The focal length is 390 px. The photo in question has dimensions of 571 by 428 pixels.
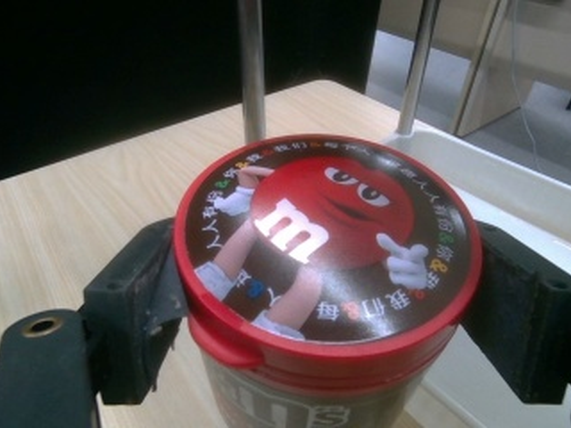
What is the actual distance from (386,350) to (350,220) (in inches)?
1.16

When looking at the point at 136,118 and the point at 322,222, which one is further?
the point at 136,118

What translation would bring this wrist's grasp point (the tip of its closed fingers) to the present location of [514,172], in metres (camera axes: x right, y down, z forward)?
(0.175, -0.040, 0.197)

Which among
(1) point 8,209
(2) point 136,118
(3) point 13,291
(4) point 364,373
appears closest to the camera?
(4) point 364,373

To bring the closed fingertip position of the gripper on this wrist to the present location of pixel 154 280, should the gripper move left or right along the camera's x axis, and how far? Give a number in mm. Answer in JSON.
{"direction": "left", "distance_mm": 34}

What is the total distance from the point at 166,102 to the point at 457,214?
2.660ft

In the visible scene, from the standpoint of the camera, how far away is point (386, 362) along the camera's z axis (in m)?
0.07

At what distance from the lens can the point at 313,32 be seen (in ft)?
3.74

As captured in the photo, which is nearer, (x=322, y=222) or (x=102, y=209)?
(x=322, y=222)

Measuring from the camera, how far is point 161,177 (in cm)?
41.6

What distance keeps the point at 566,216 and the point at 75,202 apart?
431mm

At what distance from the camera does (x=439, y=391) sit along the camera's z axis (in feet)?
0.56

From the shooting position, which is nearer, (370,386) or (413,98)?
(370,386)

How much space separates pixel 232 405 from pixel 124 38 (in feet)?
2.50

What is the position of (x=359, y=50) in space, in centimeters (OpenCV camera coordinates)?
(25.7, -56.6, 134.3)

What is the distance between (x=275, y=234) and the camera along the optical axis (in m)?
0.08

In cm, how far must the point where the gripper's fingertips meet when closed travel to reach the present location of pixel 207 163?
34.5

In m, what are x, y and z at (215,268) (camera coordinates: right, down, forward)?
(-0.014, 0.011, 0.076)

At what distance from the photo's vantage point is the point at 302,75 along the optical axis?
1.21 meters

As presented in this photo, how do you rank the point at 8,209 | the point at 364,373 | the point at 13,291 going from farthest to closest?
the point at 8,209 > the point at 13,291 > the point at 364,373

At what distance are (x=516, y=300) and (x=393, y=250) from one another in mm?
25

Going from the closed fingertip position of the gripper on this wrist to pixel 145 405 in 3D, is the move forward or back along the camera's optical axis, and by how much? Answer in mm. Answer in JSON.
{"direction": "forward", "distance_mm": 122}

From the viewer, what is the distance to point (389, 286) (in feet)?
0.24

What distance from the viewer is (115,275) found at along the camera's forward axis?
0.07m

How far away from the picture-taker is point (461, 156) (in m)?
0.34

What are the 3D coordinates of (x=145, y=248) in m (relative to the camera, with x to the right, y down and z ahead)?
(-0.029, 0.007, 0.080)

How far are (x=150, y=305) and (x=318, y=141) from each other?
65mm
